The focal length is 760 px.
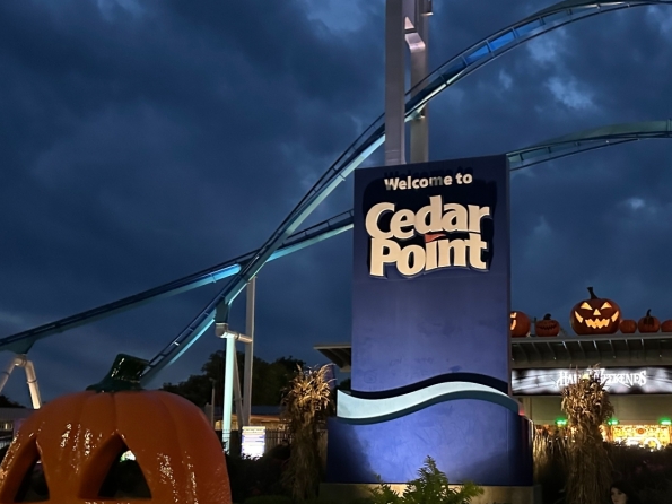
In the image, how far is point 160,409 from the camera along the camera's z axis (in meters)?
4.73

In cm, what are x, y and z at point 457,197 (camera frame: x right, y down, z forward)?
(205, -91, 1274)

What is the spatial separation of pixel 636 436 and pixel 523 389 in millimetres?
4242

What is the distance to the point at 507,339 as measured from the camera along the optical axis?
1207 cm

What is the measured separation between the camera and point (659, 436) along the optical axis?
24.1m

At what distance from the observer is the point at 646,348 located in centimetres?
2295

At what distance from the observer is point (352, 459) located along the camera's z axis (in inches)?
486

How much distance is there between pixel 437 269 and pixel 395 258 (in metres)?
0.77

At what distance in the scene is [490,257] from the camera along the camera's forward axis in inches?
488

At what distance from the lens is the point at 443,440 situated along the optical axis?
1180cm

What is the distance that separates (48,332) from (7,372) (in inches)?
122

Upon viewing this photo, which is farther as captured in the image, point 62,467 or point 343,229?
point 343,229

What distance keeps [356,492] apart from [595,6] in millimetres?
19379

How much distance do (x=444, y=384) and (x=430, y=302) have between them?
1406 mm

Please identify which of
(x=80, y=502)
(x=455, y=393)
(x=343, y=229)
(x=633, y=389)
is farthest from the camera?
(x=343, y=229)

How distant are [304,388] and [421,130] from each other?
573 inches

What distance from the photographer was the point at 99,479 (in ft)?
15.0

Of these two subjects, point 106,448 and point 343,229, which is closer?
point 106,448

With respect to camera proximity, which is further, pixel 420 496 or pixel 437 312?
pixel 437 312

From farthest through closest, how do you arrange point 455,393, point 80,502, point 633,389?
1. point 633,389
2. point 455,393
3. point 80,502

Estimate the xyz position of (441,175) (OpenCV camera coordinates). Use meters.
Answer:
(1.79, -1.28, 12.96)

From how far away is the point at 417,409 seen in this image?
1216 centimetres

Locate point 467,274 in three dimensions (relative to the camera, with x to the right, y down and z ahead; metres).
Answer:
(2.17, 0.37, 12.48)
